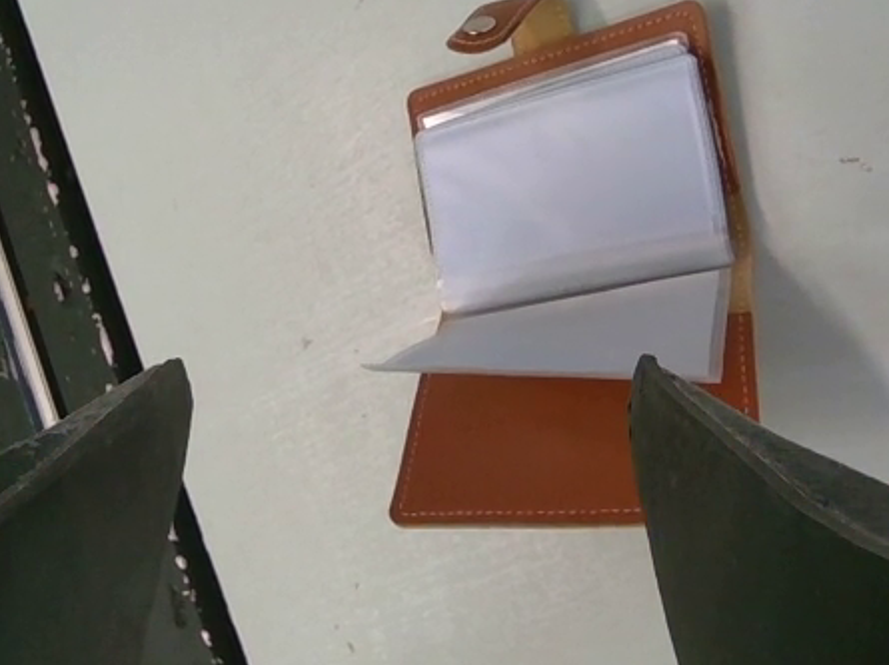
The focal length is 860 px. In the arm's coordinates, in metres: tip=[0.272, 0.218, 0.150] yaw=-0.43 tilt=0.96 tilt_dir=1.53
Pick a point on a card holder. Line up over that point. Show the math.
Card holder: pixel (516, 454)
Where the gripper would land: (583, 336)
Offset right in the image: about -0.017 m
Offset up in the image: about -0.033 m
Image right, in the arm's axes = (cos(yaw), sin(yaw)) = (cos(-0.43), sin(-0.43)) = (0.909, -0.417)
Image up, in the arm's axes = (-sin(yaw), cos(yaw)) = (0.417, 0.909)
Move = offset right * image right + offset up * image up = -0.017 * (0.909, -0.417) + (-0.033) * (0.417, 0.909) = (-0.029, -0.023) m
Target = tip + move = (0.272, 0.218) + (-0.029, -0.023) = (0.243, 0.195) m
Length of the move = sqrt((-0.029)^2 + (-0.023)^2) = 0.037 m
Lined up before the move (within 0.02 m)? 0.037 >= 0.02, so no
